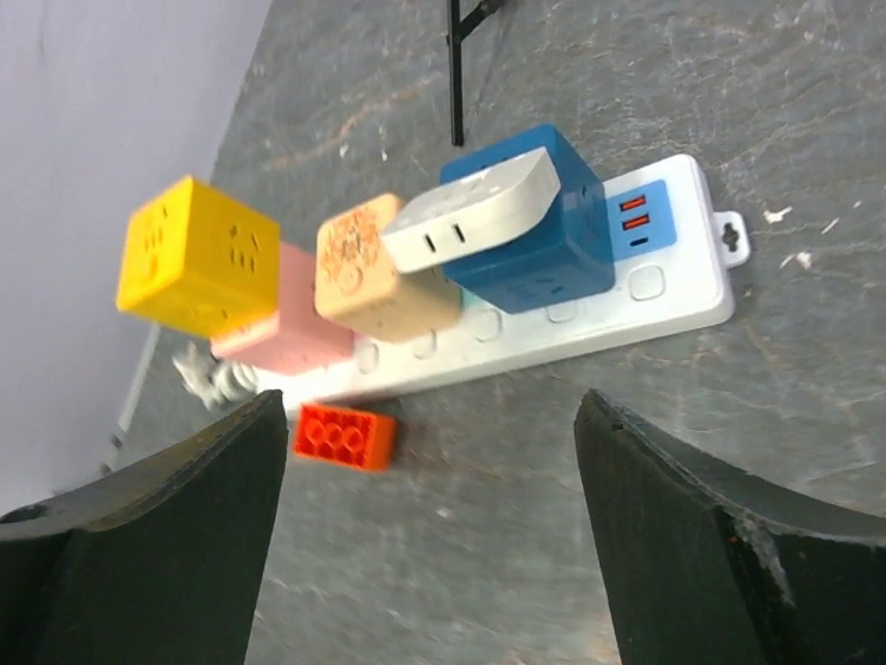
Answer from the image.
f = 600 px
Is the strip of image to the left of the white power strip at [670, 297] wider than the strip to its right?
Yes

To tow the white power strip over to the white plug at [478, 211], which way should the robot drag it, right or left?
Left

